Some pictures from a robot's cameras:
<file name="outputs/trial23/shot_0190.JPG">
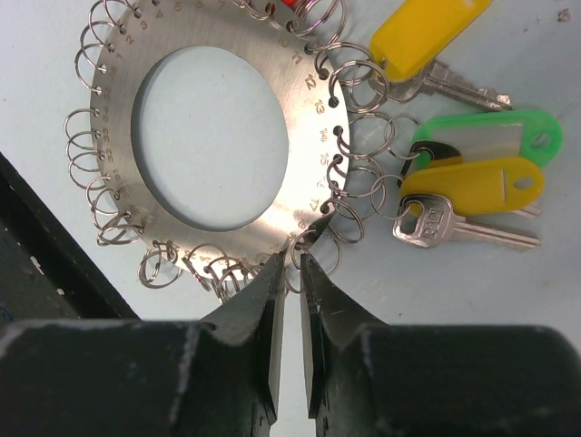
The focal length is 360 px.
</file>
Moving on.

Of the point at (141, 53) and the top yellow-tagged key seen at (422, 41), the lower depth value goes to the top yellow-tagged key seen at (422, 41).
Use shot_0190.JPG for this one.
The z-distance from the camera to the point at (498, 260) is 0.14 m.
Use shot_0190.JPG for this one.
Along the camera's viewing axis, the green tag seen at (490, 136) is 0.13 m out.
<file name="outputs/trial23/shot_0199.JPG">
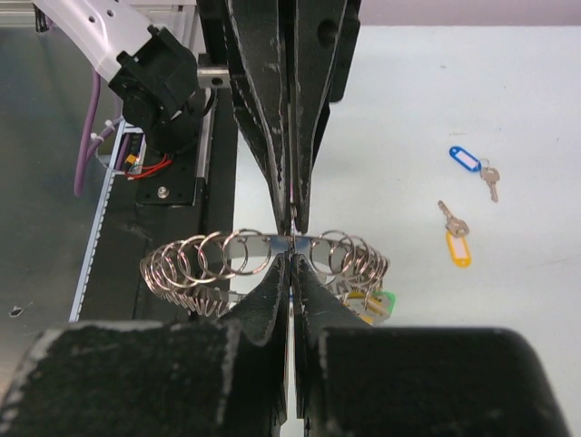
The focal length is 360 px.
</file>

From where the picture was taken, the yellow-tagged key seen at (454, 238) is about 0.43 m away.
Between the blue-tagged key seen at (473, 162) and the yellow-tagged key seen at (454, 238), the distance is 0.12 m.
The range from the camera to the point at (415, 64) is 0.57 m.
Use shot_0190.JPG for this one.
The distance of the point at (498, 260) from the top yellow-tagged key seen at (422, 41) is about 0.09 m.
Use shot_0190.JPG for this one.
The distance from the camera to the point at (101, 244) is 0.22 m.
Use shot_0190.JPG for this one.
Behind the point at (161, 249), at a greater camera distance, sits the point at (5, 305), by 0.07 m.
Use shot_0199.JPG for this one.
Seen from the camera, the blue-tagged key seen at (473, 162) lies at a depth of 0.48 m.
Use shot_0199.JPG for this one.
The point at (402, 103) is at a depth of 0.53 m.
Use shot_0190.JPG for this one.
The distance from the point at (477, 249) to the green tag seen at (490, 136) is 0.05 m.
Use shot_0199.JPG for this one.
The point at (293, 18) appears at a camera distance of 0.13 m.
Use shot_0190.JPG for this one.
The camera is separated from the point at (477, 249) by 0.14 m.
